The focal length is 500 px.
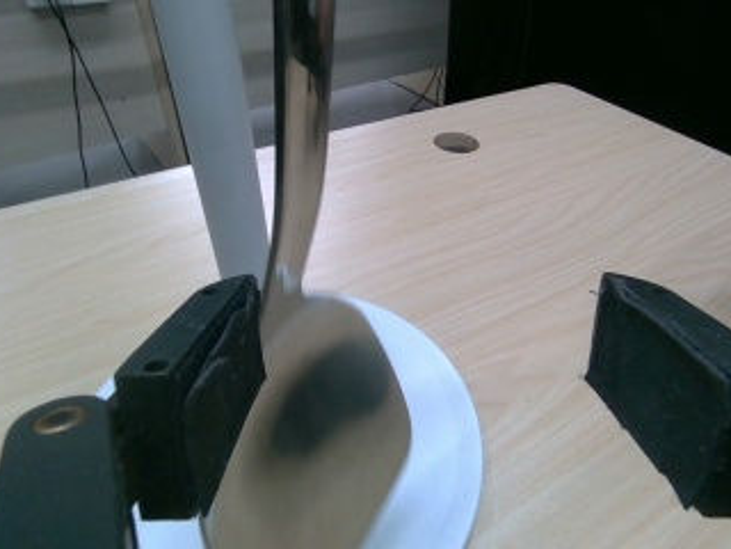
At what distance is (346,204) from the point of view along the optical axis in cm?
43.2

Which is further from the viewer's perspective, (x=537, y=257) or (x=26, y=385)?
(x=537, y=257)

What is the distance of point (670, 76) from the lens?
1.110 m

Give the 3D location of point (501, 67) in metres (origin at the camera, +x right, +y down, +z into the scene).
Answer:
(0.396, -0.602, 1.428)

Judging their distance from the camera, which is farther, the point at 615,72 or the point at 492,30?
the point at 492,30

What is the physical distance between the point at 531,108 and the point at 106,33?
112.7cm

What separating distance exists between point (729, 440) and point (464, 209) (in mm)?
374

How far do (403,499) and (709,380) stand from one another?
0.627ft

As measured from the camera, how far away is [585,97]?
626 millimetres

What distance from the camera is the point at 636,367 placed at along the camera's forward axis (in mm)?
85

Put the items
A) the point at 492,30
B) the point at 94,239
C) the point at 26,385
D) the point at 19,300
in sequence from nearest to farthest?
the point at 26,385 → the point at 19,300 → the point at 94,239 → the point at 492,30

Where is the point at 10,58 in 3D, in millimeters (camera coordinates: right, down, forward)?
(-824, -501, 1166)

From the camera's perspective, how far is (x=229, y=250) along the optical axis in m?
0.164

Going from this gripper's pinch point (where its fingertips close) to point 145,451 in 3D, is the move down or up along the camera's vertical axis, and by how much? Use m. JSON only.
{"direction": "down", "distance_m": 0.017}

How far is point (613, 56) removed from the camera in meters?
1.206

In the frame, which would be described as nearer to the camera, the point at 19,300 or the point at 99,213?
the point at 19,300

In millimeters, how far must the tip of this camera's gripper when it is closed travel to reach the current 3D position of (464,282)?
253

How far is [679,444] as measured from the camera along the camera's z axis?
0.247ft

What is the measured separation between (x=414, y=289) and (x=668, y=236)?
0.231 metres

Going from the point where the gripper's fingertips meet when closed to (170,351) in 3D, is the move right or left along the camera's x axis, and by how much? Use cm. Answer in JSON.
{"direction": "left", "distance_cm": 4.1}

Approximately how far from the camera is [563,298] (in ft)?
1.148

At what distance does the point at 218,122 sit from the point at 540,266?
0.297 meters

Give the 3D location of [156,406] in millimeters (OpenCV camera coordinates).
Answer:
(-28, 18, 67)

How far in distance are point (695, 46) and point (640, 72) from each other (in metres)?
0.130

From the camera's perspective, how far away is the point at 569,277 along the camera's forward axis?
0.367 m

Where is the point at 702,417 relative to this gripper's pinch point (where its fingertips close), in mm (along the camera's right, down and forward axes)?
(36, 13, -43)

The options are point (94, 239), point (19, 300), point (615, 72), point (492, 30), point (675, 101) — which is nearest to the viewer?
point (19, 300)
